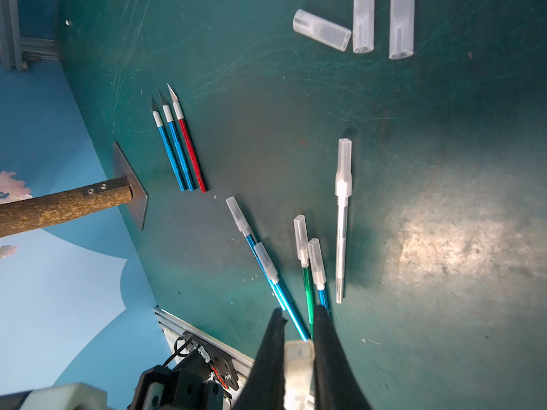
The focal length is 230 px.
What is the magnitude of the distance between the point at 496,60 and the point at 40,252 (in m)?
0.846

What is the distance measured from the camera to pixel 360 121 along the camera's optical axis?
15.3cm

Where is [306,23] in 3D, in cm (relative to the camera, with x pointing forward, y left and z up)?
(15.1, -2.3, 11.6)

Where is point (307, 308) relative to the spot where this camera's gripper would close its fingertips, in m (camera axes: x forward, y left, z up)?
(0.157, -0.029, -0.059)

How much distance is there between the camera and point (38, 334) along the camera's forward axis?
607mm

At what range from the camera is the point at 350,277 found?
20.2cm

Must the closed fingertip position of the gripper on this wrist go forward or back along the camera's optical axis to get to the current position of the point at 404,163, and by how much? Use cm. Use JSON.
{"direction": "forward", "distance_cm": 4.5}

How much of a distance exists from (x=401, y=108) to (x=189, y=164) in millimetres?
270

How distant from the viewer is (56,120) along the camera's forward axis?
0.612 m

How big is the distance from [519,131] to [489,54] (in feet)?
0.127

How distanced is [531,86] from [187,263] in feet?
1.533

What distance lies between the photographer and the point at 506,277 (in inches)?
4.93

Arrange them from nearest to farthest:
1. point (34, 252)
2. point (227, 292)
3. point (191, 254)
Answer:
point (227, 292)
point (191, 254)
point (34, 252)

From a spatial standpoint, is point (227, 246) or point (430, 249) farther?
point (227, 246)

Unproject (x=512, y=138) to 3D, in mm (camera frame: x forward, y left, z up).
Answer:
(104, -122, 31)

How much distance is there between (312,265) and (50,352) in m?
0.748

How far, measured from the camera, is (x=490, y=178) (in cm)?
11.5

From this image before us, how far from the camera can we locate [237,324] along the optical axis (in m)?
0.382

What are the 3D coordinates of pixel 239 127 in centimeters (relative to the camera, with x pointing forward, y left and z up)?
(23.5, 3.4, 7.4)

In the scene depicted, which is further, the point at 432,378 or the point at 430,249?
the point at 432,378

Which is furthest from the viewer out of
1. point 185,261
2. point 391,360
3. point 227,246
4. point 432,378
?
point 185,261

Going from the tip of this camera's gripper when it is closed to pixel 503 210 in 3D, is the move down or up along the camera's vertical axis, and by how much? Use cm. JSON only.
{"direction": "up", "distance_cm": 4.3}

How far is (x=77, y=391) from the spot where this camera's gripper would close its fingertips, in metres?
0.107

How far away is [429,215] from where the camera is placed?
5.60 inches

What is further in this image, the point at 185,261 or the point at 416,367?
the point at 185,261

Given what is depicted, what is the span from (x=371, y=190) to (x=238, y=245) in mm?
194

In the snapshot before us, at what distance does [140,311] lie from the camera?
71.7cm
